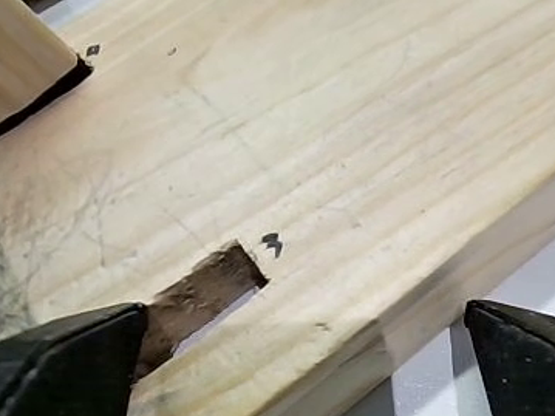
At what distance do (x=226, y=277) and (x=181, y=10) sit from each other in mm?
99

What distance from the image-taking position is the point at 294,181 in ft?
0.363

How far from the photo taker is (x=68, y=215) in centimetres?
12.1

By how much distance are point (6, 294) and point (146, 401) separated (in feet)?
0.160

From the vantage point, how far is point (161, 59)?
15.1 cm

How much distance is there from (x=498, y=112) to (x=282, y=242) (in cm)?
5.6

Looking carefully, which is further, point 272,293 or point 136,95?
point 136,95

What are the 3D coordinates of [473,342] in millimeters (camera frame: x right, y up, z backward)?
(42, -28, -95)

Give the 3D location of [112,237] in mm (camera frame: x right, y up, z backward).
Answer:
(-39, -7, -114)

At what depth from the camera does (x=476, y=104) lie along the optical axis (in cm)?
11.1

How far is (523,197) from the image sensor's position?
0.306ft

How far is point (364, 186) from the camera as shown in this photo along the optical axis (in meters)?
0.105

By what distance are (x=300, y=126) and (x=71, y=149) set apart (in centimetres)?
6.4

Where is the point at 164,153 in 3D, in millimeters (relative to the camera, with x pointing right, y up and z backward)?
(-29, 13, -126)

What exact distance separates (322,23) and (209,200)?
0.208 feet

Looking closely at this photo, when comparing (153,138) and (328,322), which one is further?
(153,138)

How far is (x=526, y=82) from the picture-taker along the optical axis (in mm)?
111

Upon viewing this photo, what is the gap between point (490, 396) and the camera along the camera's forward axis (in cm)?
8.3

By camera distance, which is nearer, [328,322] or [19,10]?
[328,322]

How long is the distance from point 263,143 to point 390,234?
4.2 cm

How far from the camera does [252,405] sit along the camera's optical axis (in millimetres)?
80
